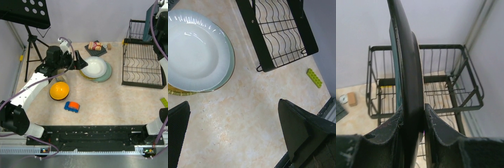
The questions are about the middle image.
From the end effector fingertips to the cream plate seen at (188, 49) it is 253 mm.
